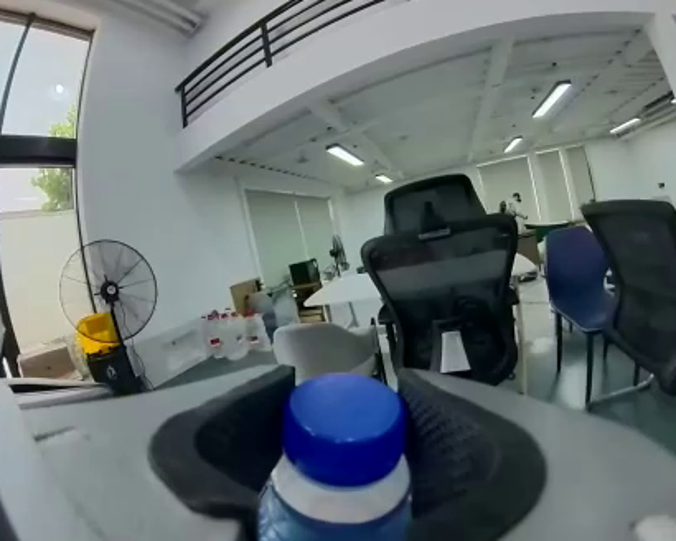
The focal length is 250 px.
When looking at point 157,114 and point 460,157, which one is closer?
point 157,114

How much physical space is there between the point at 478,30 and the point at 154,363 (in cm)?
420.2

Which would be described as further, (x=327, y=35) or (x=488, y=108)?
(x=488, y=108)

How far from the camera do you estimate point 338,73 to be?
66.16 inches

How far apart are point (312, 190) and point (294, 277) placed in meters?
2.19

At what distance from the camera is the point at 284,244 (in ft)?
15.52

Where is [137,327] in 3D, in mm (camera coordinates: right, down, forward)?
(-1600, 486, 1698)

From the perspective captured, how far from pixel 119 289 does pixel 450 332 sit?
7.572ft

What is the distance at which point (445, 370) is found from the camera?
833 mm

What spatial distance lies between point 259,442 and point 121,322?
2.35 metres

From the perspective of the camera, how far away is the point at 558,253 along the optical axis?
44.38 inches

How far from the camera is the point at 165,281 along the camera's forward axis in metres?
2.57

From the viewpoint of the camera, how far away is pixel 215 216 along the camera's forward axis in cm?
330.8

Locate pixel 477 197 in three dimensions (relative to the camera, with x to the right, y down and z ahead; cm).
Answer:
(45.2, -23.2, 71.5)

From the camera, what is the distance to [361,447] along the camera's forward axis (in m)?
0.08

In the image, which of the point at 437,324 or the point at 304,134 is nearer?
the point at 437,324

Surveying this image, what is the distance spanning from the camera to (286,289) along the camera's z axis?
379.7cm

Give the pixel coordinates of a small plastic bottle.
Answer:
[337, 503]
